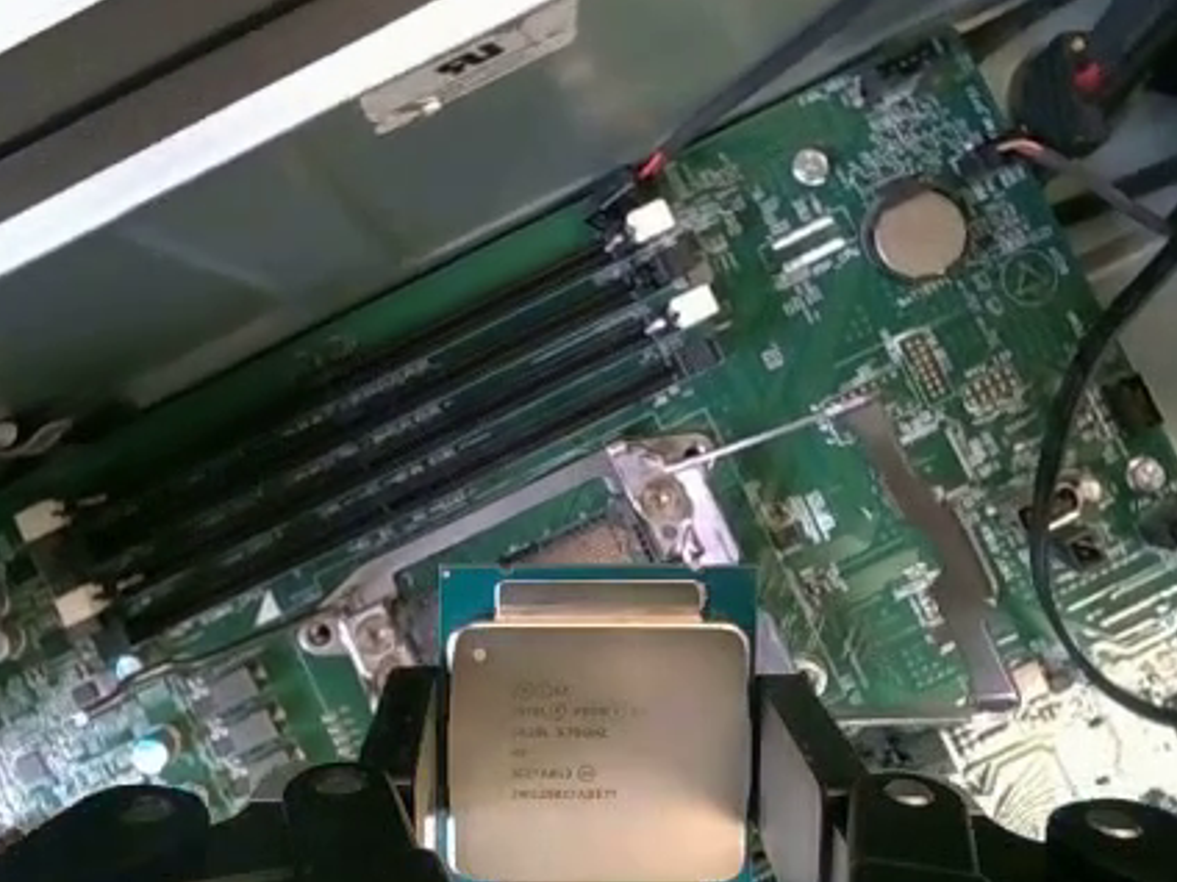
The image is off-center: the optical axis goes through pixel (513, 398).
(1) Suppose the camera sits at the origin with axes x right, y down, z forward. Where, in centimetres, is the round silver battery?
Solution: (8.9, -3.7, 24.3)
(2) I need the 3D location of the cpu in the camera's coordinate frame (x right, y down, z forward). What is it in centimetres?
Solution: (1.0, 4.3, 13.8)
